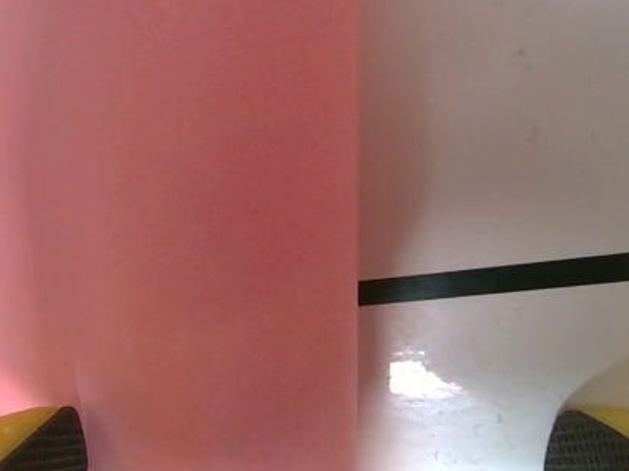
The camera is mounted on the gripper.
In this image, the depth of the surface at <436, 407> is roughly 4 inches.
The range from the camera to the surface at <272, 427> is 4 inches.
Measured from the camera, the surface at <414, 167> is 3 inches away.
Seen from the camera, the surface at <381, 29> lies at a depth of 3 inches.
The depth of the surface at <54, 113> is 3 inches.
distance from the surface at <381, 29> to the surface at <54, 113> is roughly 2 inches
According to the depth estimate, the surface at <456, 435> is 4 inches from the camera.
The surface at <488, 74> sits 3 inches from the camera.
